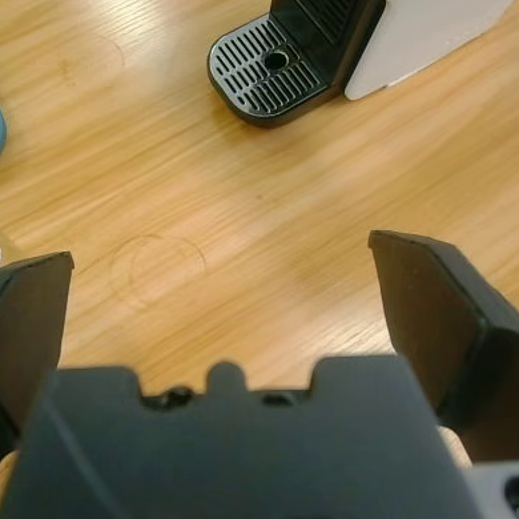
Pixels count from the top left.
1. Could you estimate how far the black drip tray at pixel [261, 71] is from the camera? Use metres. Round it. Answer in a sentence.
The black drip tray at pixel [261, 71] lies at roughly 0.32 m from the camera.
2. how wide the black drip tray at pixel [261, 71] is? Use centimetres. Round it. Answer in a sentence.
The black drip tray at pixel [261, 71] measures 7 cm across.
